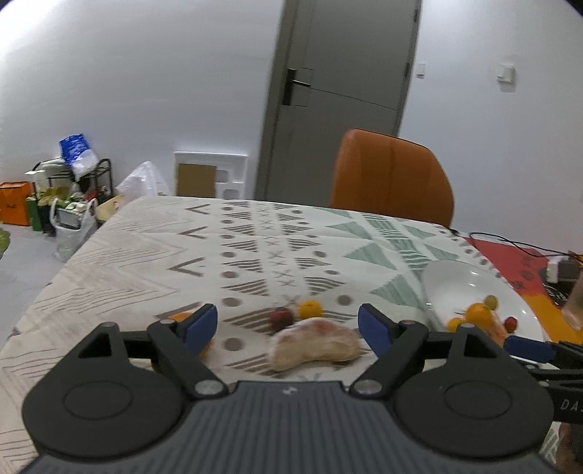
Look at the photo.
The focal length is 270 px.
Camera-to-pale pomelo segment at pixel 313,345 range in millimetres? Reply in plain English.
Looks like 230 millimeters.
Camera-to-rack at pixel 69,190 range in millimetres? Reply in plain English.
Looks like 1378 millimeters.
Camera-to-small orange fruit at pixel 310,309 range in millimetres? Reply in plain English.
Looks like 263 millimeters.
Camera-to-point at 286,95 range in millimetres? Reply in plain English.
Looks like 1475 millimeters.
